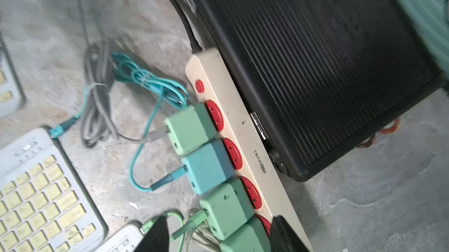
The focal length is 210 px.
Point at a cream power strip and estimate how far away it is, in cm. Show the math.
Location: (208, 76)
Edge pixels: (233, 164), (265, 149)
Apparent span = sqrt((265 - 233)^2 + (164 - 149)^2) = 35 px
Physical span: about 3.9 cm
Distance from the camera = focal length * physical span / apparent span = 210 * 3.9 / 35 = 23.4 cm
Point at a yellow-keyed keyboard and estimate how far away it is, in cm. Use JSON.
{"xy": [8, 236], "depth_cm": 23.3}
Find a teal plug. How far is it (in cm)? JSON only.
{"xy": [245, 246], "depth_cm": 21.2}
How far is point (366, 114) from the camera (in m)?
0.222
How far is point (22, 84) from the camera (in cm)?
25.3
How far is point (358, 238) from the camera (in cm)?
27.3
